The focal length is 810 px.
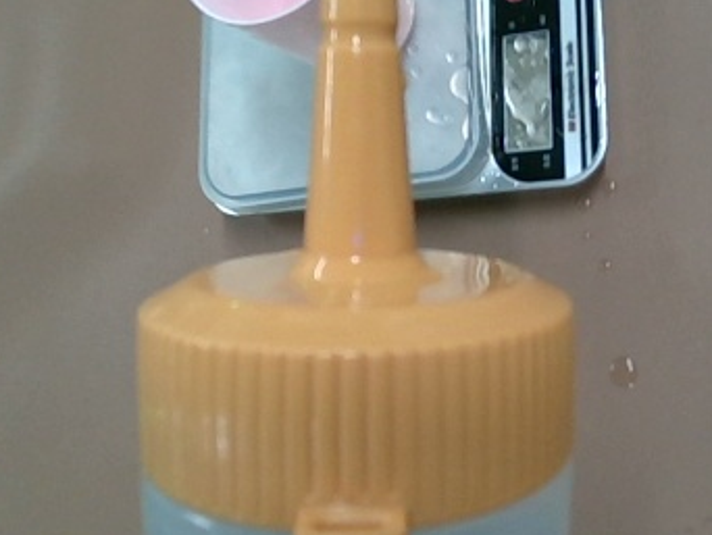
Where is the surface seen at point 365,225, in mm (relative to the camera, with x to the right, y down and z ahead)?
(1, -5, 92)

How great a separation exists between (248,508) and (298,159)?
31.6 cm

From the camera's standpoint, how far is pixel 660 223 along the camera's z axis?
33.7 centimetres

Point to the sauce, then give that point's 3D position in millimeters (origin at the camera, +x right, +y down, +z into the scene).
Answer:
[361,500], at (1, 21, 74)

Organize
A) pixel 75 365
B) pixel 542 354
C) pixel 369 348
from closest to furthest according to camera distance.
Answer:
pixel 369 348 < pixel 542 354 < pixel 75 365

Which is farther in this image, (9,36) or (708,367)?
(9,36)

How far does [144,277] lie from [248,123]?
11.9 centimetres

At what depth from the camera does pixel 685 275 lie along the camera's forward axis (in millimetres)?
330

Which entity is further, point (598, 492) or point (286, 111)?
point (286, 111)

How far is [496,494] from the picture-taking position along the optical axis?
0.259 feet

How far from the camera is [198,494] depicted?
0.08 m

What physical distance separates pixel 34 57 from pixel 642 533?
17.57 inches

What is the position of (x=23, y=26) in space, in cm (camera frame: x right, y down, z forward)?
(-21.0, -15.4, 53.1)

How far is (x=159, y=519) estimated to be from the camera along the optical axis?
84 mm

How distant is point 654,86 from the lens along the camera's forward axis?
0.34 m

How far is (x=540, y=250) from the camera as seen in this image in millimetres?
361

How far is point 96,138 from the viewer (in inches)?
19.32

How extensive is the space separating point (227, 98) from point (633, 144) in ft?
0.65
